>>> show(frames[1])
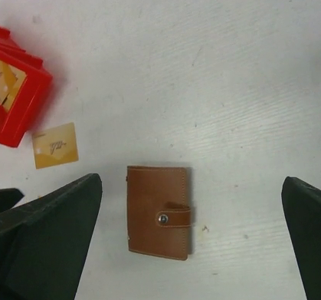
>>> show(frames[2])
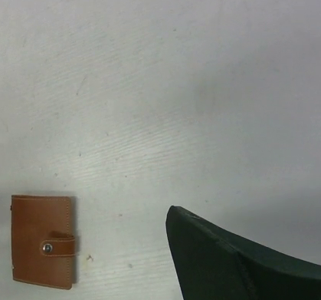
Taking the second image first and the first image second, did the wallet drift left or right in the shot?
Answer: right
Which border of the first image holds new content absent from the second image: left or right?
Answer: left
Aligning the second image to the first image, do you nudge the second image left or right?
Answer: right
